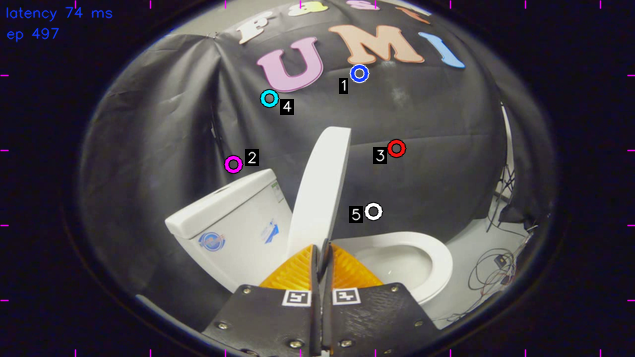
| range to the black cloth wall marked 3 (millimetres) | 487 |
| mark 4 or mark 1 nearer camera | mark 1 |
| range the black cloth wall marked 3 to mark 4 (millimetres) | 541 |
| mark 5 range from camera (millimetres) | 586 |
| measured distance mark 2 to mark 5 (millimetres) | 623 |
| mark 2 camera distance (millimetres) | 638 |
